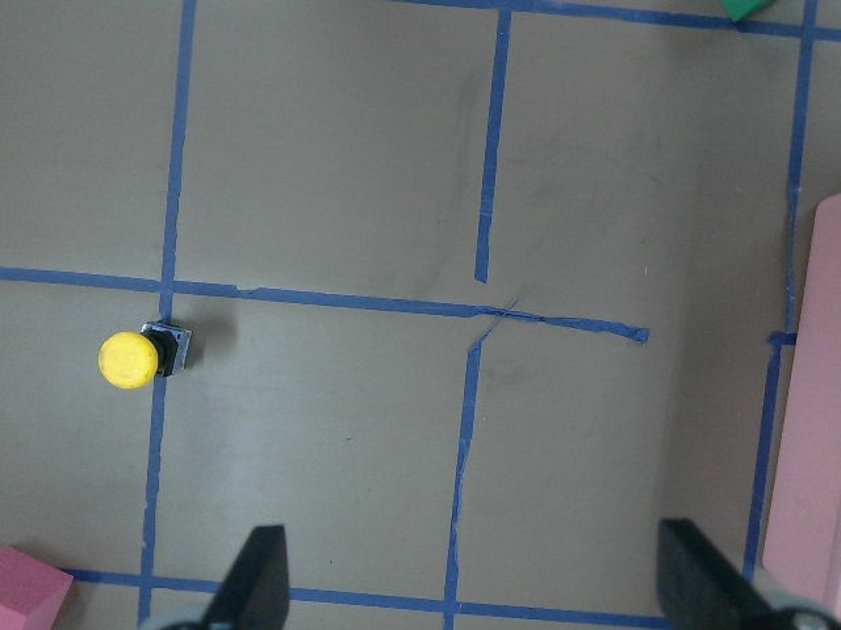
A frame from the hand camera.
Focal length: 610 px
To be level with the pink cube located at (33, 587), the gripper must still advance 11 inches.
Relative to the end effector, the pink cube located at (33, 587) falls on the left.
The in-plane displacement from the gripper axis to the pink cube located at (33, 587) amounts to 12 inches to the left and 7 inches down.
